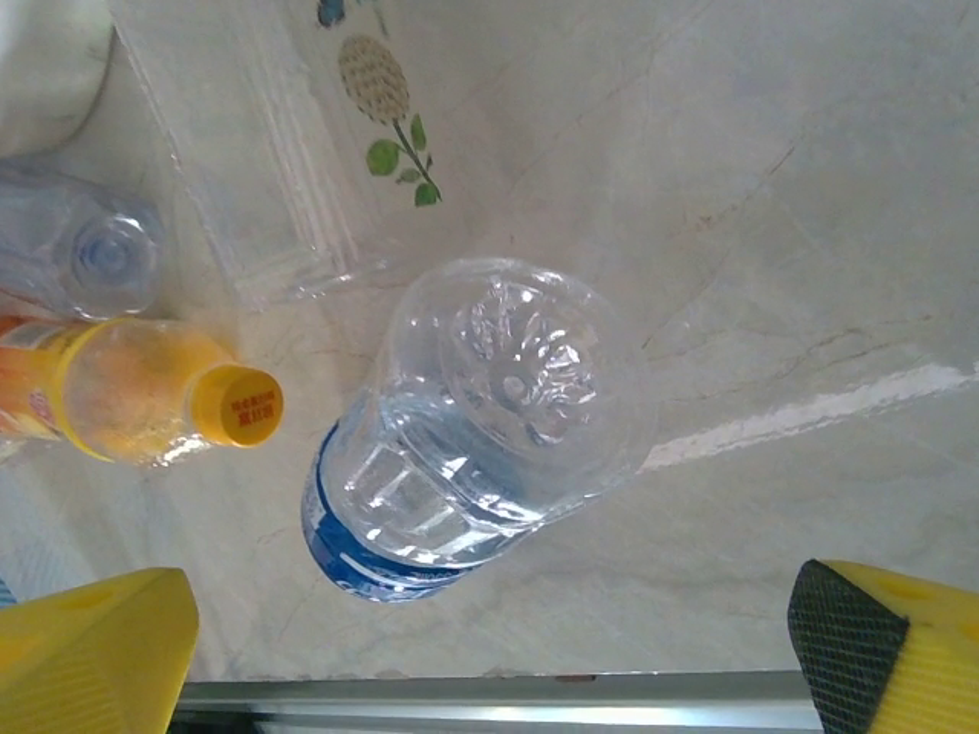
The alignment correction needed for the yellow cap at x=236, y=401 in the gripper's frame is 92 mm left and 35 mm down.
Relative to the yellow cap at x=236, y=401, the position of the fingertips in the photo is lower.
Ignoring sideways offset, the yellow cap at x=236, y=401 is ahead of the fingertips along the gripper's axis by 124 mm.
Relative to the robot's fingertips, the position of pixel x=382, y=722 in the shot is lower.
